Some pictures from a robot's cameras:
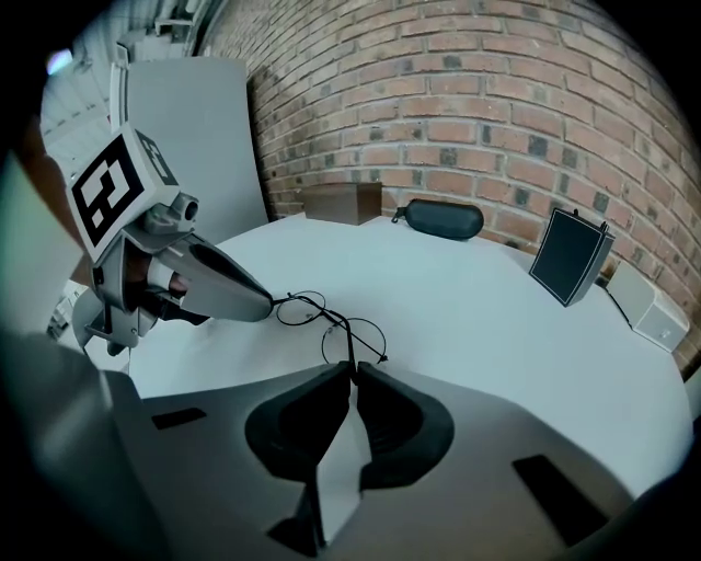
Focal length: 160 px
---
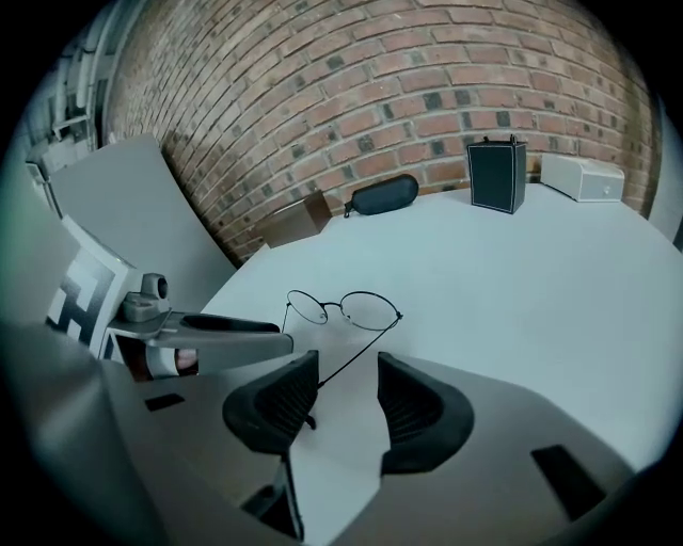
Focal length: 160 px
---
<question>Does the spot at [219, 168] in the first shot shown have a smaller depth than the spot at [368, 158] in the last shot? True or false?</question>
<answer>false</answer>
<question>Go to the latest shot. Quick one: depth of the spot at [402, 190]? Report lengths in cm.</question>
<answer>~32.0 centimeters</answer>
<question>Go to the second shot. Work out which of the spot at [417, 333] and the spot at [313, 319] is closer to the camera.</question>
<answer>the spot at [417, 333]</answer>
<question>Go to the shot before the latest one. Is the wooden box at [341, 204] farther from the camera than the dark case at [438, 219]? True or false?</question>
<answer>true</answer>
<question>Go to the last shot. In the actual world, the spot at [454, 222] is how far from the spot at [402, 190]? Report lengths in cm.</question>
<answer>~13.7 centimeters</answer>
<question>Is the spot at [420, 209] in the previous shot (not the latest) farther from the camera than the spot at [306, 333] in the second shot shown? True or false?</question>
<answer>true</answer>
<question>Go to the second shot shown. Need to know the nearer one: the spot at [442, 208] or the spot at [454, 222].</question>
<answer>the spot at [454, 222]</answer>
